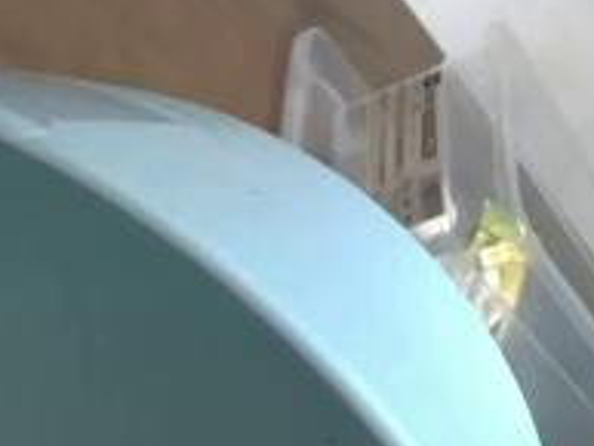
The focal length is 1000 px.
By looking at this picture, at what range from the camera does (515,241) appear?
43.2cm

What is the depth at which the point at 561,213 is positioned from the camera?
60.5cm

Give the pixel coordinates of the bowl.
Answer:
(170, 336)

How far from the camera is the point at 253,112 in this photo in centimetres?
46.3

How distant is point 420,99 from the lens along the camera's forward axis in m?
0.48

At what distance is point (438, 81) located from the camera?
481 mm
